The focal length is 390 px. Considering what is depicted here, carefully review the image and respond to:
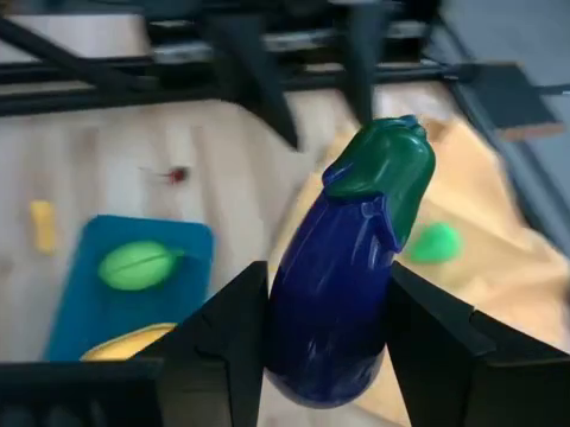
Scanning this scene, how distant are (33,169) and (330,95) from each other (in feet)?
1.33

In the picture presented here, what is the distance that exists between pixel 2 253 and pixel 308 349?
44.0 cm

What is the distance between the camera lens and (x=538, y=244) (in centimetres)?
48.6

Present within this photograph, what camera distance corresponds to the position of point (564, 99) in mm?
2050

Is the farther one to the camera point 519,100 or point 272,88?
point 519,100

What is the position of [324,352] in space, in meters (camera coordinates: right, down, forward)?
(0.009, 0.031, 0.087)

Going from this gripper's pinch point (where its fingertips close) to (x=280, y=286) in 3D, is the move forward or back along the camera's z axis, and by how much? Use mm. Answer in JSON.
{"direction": "back", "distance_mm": 18}

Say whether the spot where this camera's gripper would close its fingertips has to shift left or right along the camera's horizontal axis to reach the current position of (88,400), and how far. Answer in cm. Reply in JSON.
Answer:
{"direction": "left", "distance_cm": 3.2}

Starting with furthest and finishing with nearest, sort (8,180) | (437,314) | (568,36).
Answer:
(568,36), (8,180), (437,314)

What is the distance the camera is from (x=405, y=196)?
0.289ft

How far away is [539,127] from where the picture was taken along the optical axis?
74.24 inches

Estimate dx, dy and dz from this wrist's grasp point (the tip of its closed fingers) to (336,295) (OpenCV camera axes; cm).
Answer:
(-0.2, 0.0, -2.4)

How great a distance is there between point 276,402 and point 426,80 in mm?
536

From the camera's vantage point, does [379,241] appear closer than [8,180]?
Yes

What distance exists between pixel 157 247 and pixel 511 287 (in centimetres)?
41.0

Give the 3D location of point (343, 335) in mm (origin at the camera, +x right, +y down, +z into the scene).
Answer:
(13, 27, 86)

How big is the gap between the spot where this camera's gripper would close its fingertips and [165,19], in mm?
168

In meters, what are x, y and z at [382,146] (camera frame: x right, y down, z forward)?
(0.023, -0.016, 0.090)

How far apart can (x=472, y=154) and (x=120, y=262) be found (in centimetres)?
47.1

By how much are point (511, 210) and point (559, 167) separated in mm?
1647

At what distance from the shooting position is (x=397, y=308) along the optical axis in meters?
0.09

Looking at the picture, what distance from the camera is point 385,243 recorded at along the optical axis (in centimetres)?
8.6

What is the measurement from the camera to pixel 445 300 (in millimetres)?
79

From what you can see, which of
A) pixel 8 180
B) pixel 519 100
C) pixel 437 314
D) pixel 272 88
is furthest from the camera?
pixel 519 100

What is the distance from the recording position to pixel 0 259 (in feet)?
1.33

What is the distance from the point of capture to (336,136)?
546 mm

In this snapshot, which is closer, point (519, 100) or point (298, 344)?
point (298, 344)
